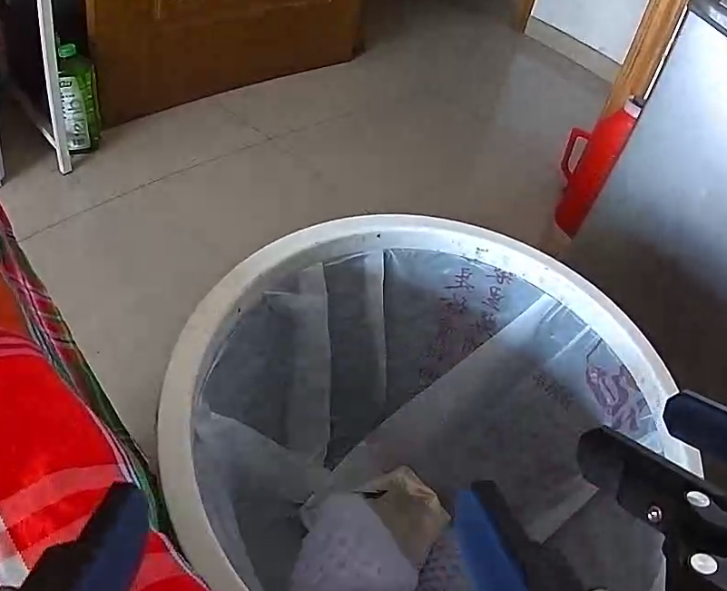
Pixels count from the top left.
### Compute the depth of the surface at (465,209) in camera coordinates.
44.9 in

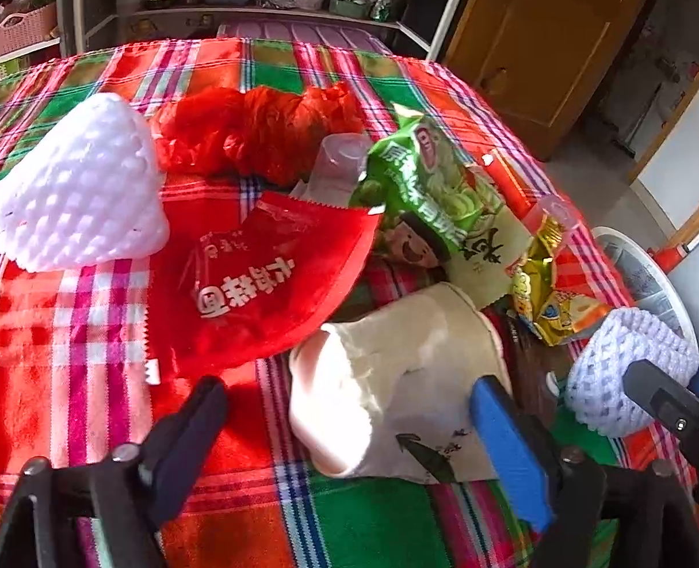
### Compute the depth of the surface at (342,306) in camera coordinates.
5.7 in

